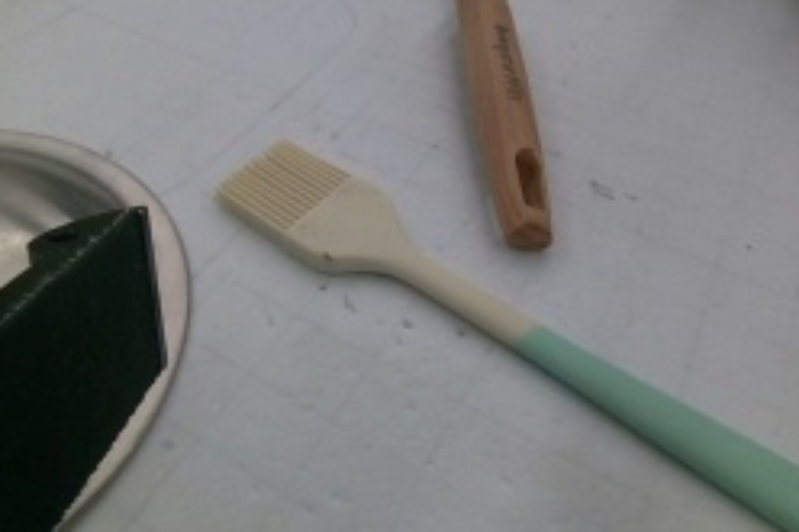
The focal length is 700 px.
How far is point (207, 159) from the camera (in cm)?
21.9
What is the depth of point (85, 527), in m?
0.140
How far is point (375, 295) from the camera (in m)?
0.188
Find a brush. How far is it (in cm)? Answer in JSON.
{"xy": [317, 207], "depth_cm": 19.9}
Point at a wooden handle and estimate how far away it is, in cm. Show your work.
Position in the image: (497, 78)
Endpoints: (474, 118), (531, 106)
Size in the image = sqrt((531 - 474)**2 + (118 - 106)**2) = 58 px
True size ~ 1.8 cm
Depth = focal length * true size / size in the image = 700 * 1.8 / 58 = 21.7 cm
